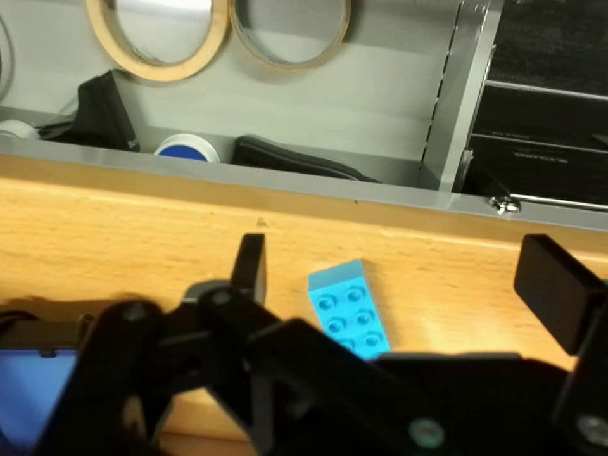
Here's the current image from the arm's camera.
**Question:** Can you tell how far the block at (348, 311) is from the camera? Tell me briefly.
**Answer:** The estimated depth of the block at (348, 311) from the camera is 0.304m.

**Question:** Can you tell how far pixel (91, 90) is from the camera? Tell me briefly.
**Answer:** The estimated depth of pixel (91, 90) from the camera is 0.378m.

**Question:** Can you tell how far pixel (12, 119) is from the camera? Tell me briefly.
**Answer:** The estimated depth of pixel (12, 119) from the camera is 0.432m.

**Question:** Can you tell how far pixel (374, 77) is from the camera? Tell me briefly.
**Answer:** The estimated depth of pixel (374, 77) from the camera is 0.407m.

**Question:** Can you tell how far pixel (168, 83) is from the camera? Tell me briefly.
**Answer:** The estimated depth of pixel (168, 83) from the camera is 0.416m.

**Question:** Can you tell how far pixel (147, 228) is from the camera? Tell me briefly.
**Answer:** The estimated depth of pixel (147, 228) from the camera is 0.298m.

